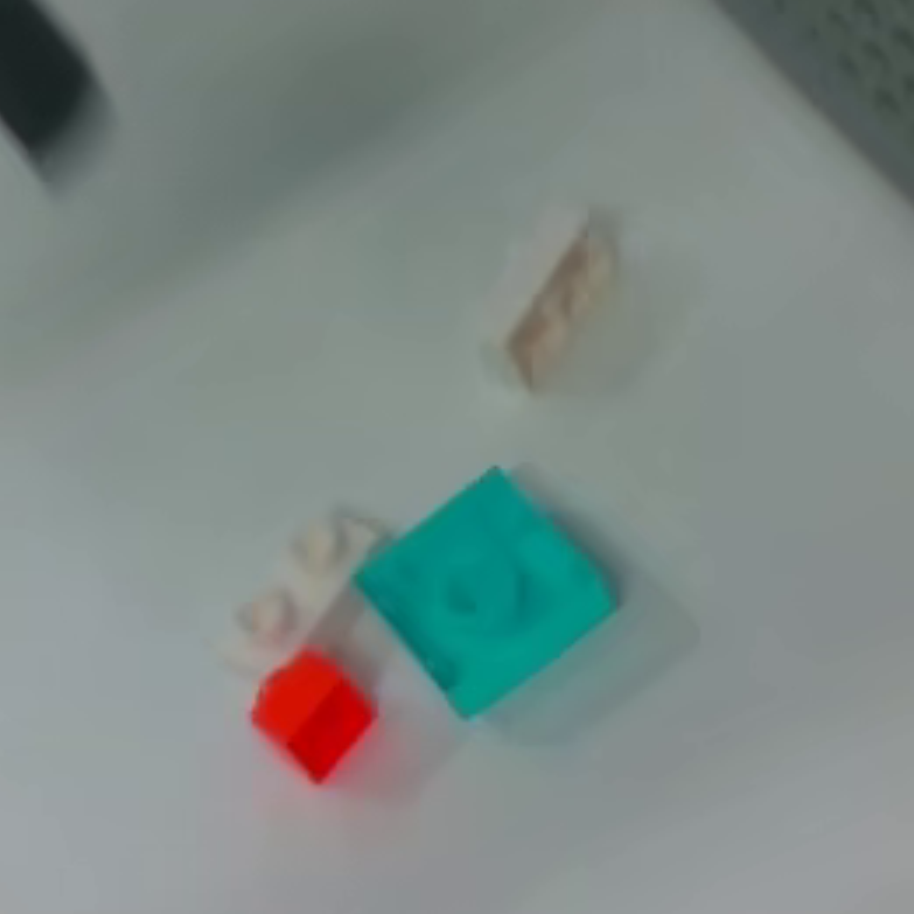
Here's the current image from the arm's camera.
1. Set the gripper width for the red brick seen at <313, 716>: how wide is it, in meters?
0.02 m
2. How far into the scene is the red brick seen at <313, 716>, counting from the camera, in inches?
13 in
